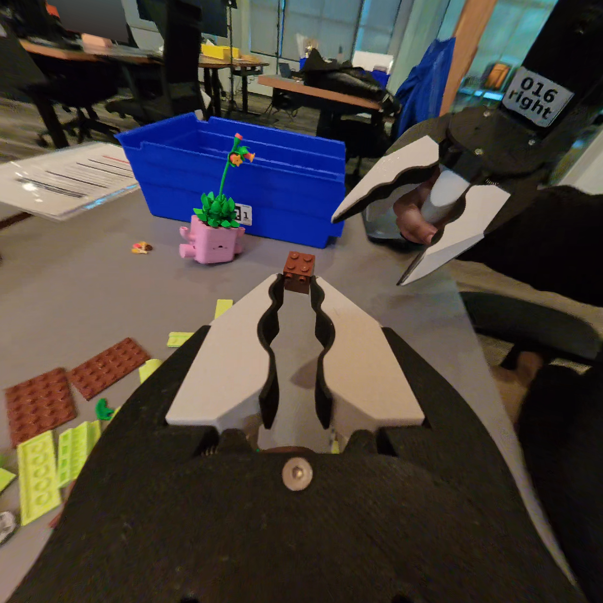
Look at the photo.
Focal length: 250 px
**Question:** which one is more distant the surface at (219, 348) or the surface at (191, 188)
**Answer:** the surface at (191, 188)

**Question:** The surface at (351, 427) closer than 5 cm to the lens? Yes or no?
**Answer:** no

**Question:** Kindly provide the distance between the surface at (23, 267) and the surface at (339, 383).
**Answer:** approximately 36.9 cm

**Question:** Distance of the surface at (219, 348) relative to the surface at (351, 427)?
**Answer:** approximately 4.8 cm

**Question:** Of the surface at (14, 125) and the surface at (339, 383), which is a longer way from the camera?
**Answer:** the surface at (14, 125)

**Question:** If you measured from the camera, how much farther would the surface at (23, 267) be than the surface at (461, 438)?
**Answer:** approximately 21.0 cm

